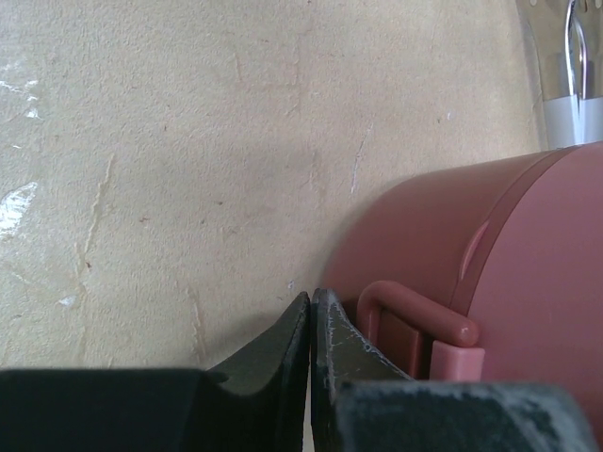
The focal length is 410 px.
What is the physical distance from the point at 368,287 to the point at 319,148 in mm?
84

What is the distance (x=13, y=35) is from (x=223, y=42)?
0.07 m

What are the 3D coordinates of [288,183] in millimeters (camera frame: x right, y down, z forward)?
(-5, -19, 182)

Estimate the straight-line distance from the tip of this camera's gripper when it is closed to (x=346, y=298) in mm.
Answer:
10

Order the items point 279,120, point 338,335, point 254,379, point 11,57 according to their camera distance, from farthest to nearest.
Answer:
1. point 279,120
2. point 11,57
3. point 338,335
4. point 254,379

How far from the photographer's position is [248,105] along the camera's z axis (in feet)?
0.57

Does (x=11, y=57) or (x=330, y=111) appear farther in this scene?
(x=330, y=111)

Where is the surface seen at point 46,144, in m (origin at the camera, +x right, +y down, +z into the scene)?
(-0.086, -0.028, 0.145)

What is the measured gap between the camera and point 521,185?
0.10 metres

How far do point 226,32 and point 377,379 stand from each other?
0.15m

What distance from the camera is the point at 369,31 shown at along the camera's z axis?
19.8 cm

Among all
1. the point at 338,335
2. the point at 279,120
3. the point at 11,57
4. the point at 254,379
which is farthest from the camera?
the point at 279,120

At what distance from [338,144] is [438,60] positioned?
0.08 meters

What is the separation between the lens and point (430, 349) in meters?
0.10

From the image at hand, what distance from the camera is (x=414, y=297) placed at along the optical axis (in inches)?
4.24

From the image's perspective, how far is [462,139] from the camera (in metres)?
0.22

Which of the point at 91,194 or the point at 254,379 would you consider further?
the point at 91,194

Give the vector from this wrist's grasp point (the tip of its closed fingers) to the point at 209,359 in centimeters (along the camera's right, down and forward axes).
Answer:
(-4.3, 2.9, 2.0)

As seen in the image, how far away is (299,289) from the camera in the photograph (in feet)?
0.60

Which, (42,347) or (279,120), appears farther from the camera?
(279,120)

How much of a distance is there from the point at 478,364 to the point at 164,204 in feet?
0.41

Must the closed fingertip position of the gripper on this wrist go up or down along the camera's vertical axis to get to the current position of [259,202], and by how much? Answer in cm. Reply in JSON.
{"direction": "up", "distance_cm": 3.5}

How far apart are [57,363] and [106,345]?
0.02m

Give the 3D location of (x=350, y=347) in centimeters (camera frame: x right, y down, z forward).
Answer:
(1.1, 2.7, 9.0)

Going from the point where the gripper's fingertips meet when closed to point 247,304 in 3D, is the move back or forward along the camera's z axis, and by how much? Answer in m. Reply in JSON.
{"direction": "forward", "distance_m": 0.026}

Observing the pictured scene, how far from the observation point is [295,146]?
7.18 inches

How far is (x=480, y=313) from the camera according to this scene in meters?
0.09
